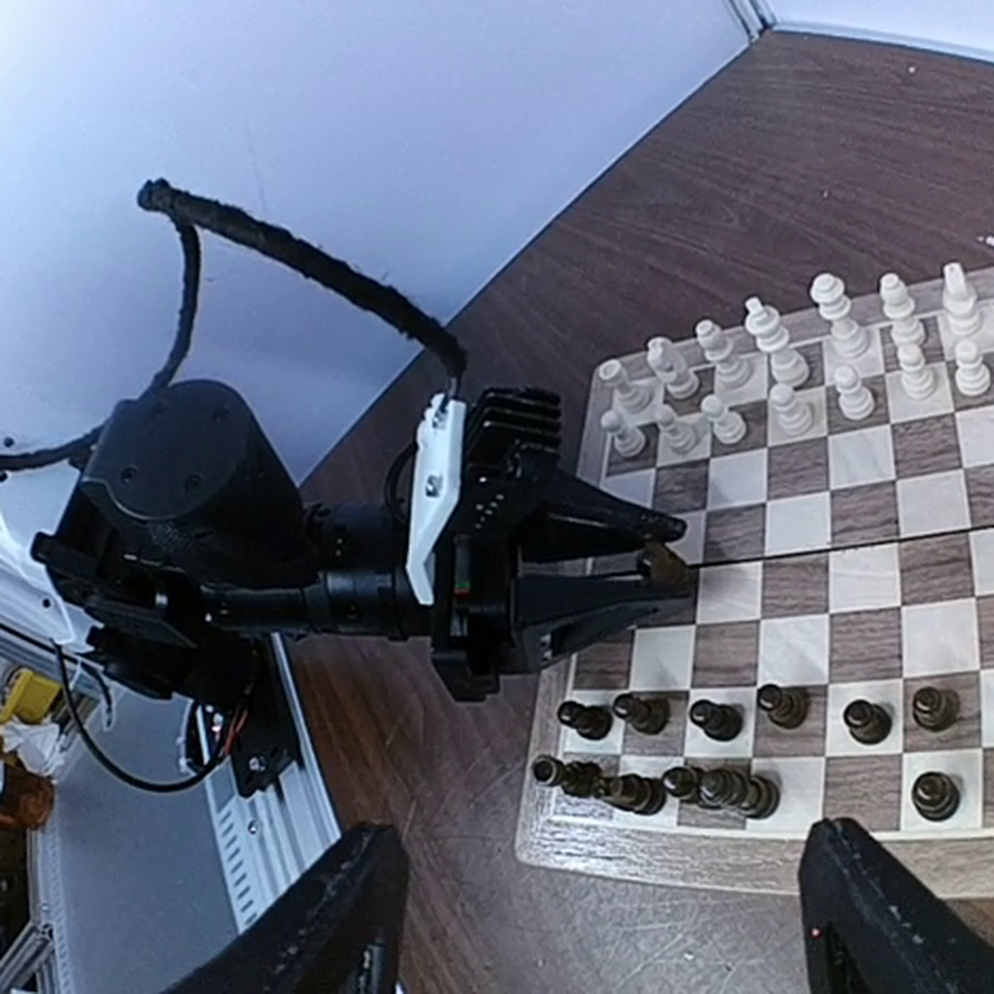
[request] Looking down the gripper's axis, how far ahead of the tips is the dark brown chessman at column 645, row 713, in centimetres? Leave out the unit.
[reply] 16.4
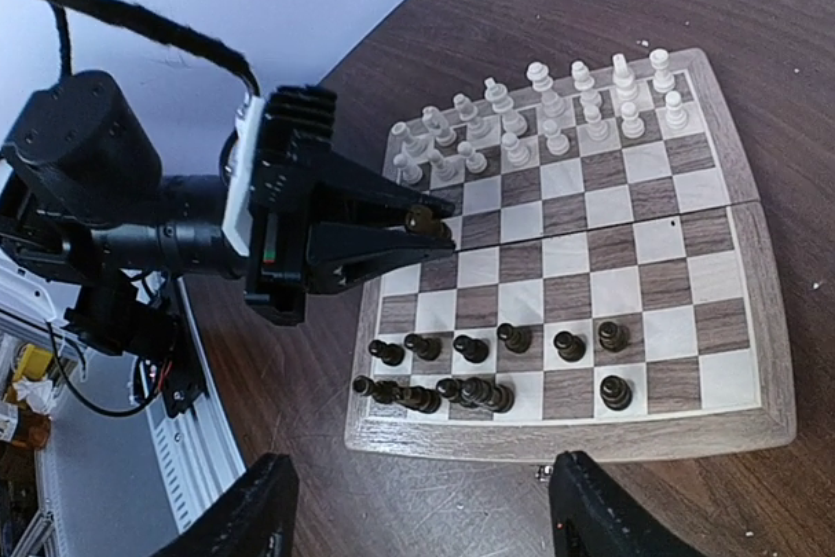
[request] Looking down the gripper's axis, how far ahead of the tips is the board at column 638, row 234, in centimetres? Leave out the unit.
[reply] 18.2
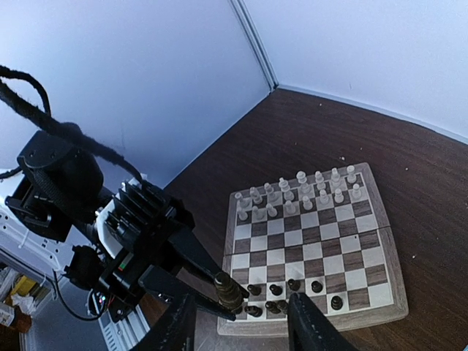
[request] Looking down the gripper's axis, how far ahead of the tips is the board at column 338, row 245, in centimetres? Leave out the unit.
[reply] 21.8
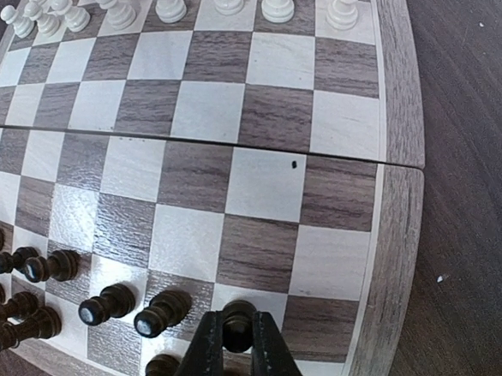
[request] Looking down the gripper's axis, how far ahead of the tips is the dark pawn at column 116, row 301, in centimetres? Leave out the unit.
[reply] 1.5
